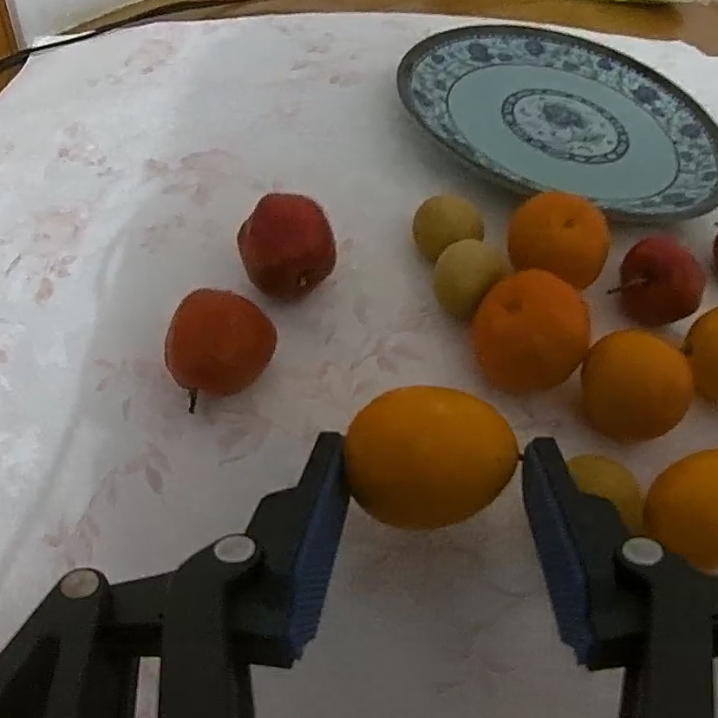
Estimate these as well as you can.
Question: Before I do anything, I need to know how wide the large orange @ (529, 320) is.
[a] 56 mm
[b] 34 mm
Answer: b

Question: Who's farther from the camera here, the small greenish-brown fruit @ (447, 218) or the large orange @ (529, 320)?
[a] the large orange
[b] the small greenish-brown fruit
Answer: b

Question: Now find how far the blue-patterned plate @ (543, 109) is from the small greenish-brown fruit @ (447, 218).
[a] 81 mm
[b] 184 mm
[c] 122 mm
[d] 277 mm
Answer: c

